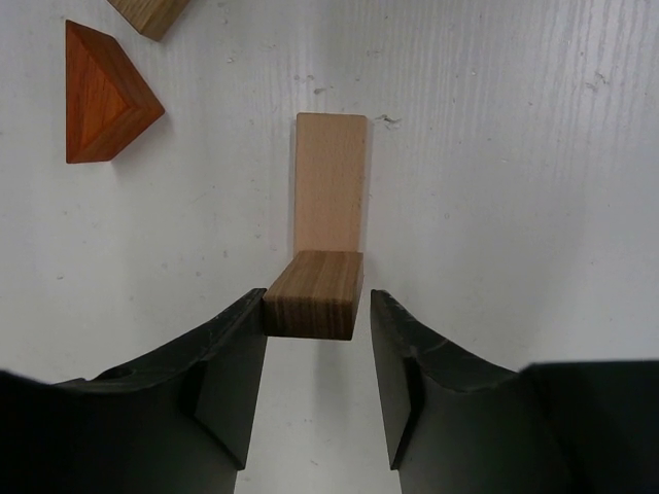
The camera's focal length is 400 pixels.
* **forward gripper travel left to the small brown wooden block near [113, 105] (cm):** 7.2
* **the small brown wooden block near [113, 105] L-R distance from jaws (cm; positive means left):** +8.5
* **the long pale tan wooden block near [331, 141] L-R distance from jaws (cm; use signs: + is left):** -0.5
